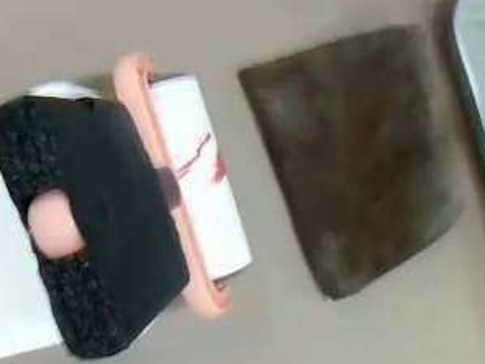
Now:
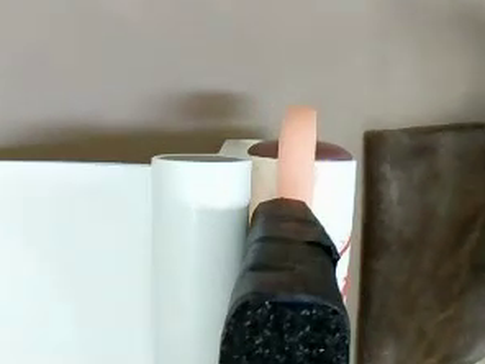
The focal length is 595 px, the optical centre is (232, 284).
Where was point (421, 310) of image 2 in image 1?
[353, 201]
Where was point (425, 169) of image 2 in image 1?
[302, 82]
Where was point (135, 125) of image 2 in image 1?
hidden
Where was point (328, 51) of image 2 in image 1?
[179, 22]
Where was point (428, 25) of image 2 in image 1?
out of view
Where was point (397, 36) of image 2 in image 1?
out of view
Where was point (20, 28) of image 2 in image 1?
out of view
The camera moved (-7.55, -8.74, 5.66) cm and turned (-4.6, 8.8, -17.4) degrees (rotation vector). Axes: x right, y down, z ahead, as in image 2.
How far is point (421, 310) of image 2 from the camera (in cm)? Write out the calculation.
In image 1: (353, 201)
Lens distortion: too large to triangulate
Depth ≈ 35.2 cm
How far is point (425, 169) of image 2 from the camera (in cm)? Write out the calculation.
In image 1: (302, 82)
Lens distortion: too large to triangulate
Depth ≈ 31.8 cm
